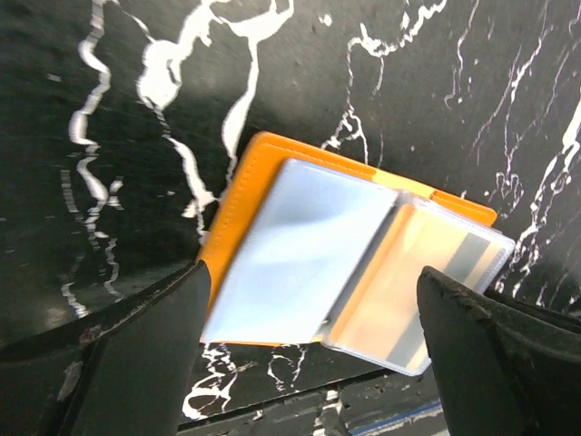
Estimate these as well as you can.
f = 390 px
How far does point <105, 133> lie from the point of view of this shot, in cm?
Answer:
~12.6 cm
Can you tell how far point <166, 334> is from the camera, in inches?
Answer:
~4.3 in
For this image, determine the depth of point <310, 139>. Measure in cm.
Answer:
~15.4 cm
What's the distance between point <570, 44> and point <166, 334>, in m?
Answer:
~0.214 m
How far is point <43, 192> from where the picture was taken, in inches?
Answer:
~5.1 in
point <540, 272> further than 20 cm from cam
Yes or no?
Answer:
yes
